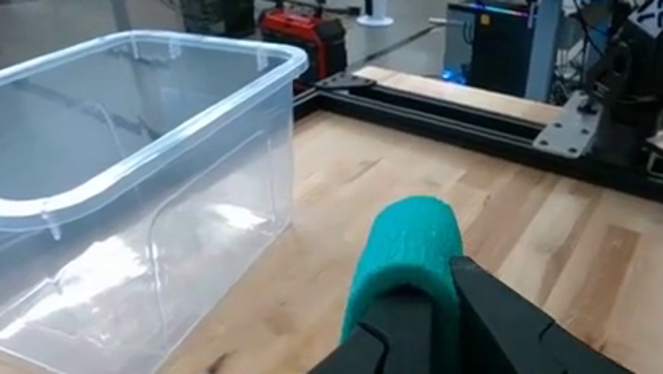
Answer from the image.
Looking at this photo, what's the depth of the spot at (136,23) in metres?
It's about 3.711 m away.

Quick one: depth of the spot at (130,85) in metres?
Its depth is about 0.474 m.

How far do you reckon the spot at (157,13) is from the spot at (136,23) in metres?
About 0.184 m apart.

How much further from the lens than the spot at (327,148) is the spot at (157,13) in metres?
Around 3.231 m, I think.

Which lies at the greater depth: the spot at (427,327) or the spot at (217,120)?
Looks like the spot at (217,120).

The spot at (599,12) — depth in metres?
It's roughly 2.042 m from the lens.

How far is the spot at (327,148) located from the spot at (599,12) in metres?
Roughly 1.942 m.

